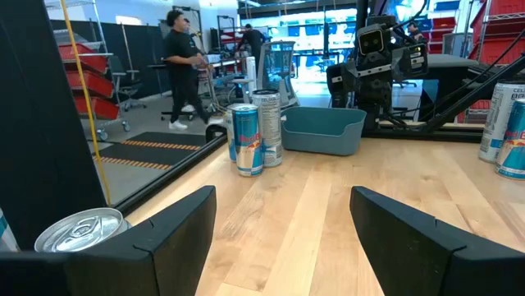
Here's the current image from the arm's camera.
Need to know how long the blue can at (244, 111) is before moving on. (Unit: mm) 152 millimeters
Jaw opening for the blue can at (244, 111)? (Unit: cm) 5 centimeters
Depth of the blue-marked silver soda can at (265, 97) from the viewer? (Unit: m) 0.55 meters
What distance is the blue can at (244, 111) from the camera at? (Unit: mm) 525 millimeters
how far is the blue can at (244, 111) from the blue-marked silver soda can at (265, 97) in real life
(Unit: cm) 6 centimeters
